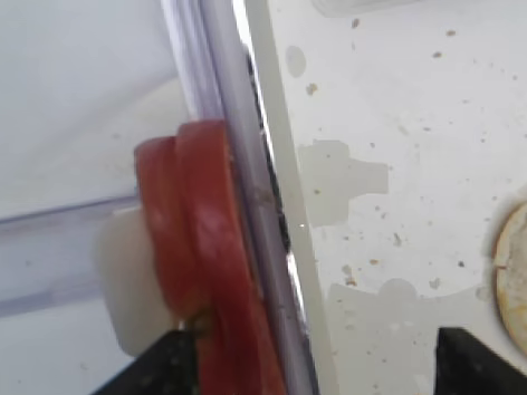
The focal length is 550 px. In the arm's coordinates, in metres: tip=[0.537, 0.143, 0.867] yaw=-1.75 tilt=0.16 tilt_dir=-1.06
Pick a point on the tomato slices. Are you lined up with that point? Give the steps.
Tomato slices: pixel (207, 280)
Going straight down, the gripper lands at: (286, 256)
Gap right in the image ~ -0.025 m
Gap up in the image ~ 0.012 m, ignoring height (the point only appears below the landing spot because of the viewpoint)
Image right, in the arm's axes = (cos(yaw), sin(yaw)) = (cos(-1.75), sin(-1.75)) = (-0.178, -0.984)
Image up, in the arm's axes = (-sin(yaw), cos(yaw)) = (0.984, -0.178)
Move = gap right * image right + gap up * image up = -0.025 * (-0.178, -0.984) + 0.012 * (0.984, -0.178) = (0.016, 0.022) m
Target = tip + move = (0.537, 0.143) + (0.016, 0.022) = (0.553, 0.165) m
Length of the move = sqrt(0.016**2 + 0.022**2) = 0.027 m
Lined up (within 0.02 m)? 0.027 >= 0.02, so no
